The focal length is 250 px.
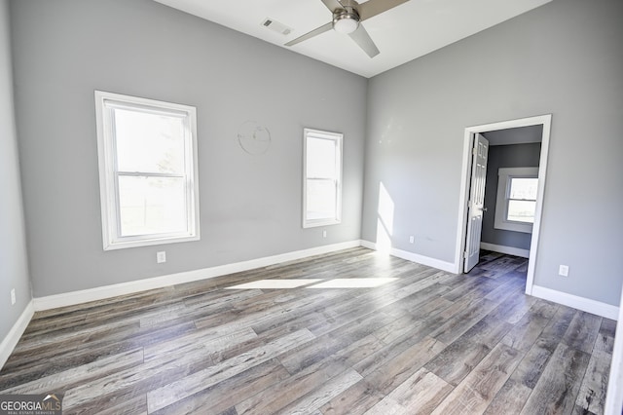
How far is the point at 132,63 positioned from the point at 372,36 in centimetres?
301

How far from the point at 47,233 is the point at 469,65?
5470 mm

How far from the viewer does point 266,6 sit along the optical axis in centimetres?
291

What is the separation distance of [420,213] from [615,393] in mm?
3335

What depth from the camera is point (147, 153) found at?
2977 mm

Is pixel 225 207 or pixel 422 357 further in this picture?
pixel 225 207

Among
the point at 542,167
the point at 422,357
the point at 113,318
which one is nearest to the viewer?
the point at 422,357

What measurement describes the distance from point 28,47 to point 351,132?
425 centimetres

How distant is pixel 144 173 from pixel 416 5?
3674 mm

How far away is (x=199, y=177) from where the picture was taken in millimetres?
3260

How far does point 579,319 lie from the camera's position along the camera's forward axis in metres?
2.58

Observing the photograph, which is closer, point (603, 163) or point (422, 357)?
point (422, 357)

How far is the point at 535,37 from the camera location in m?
2.95

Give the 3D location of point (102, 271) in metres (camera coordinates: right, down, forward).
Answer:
(-2.32, 0.71, 2.79)

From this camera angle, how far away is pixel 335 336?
2227 mm

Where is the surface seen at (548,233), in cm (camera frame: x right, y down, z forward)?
(279, 30, 296)

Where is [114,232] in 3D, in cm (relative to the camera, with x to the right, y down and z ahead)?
(-223, 28, 283)

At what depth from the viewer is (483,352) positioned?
206 cm

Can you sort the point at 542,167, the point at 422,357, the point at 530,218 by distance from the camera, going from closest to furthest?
1. the point at 422,357
2. the point at 542,167
3. the point at 530,218

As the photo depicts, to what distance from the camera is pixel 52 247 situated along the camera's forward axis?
2541 millimetres

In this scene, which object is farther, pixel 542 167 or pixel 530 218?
pixel 530 218

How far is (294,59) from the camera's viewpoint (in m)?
3.97

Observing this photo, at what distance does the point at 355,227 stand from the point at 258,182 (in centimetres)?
235
